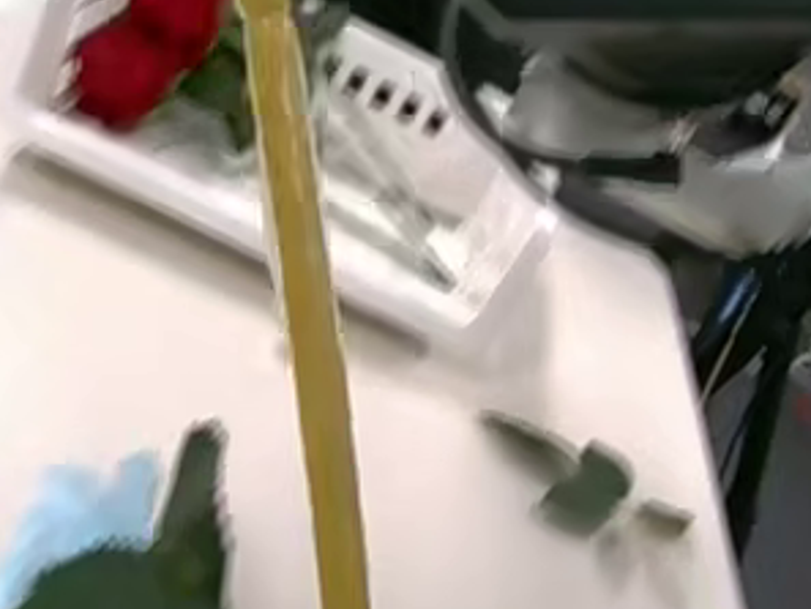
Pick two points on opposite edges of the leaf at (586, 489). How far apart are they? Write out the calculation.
Actual span ~ 3.4 cm
Edge pixels: (569, 475), (613, 512)
Apparent span = sqrt((613 - 569)**2 + (512 - 475)**2) = 57 px
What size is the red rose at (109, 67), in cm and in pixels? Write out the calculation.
Actual span ~ 6.6 cm
Edge pixels: (78, 49), (162, 99)
Apparent span = sqrt((162 - 78)**2 + (99 - 49)**2) = 98 px
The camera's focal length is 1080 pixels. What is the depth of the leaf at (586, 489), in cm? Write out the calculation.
Depth = focal length * actual span / apparent span = 1080 * 3.4 / 57 = 64.4 cm
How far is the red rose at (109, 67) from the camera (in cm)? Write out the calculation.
Depth = focal length * actual span / apparent span = 1080 * 6.6 / 98 = 72.7 cm
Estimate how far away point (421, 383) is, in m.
0.692
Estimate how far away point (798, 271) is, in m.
1.220
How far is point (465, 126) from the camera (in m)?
0.911
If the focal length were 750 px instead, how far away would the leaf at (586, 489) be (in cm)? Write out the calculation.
Depth = focal length * actual span / apparent span = 750 * 3.4 / 57 = 44.7 cm
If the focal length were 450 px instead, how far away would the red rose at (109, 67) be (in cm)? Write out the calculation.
Depth = focal length * actual span / apparent span = 450 * 6.6 / 98 = 30.3 cm
